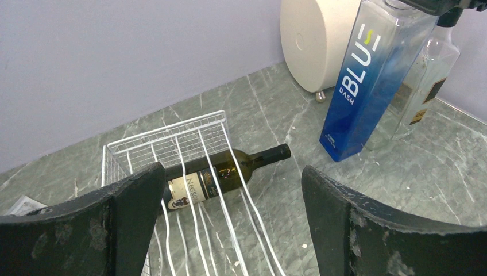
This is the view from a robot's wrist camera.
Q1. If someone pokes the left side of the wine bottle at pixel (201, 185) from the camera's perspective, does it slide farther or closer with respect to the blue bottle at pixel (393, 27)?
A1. Closer.

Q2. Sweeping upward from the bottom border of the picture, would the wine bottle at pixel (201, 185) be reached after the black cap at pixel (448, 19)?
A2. No.

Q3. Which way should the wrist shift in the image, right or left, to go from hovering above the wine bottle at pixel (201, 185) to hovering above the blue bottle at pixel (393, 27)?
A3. Right.

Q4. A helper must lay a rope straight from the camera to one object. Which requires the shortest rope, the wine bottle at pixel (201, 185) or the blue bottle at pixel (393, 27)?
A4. The blue bottle.

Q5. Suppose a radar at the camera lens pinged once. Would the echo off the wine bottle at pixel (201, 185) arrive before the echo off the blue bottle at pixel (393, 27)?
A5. No.

